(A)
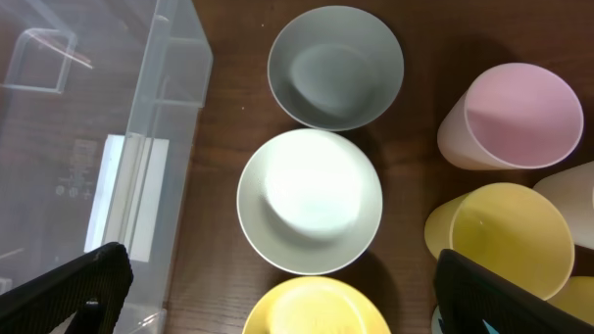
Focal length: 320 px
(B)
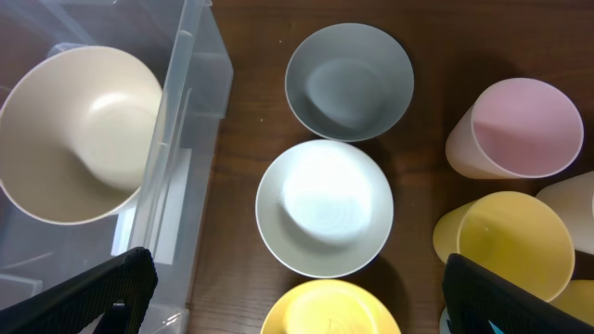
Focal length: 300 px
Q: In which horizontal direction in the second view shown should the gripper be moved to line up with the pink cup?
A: right
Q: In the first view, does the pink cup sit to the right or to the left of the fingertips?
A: right
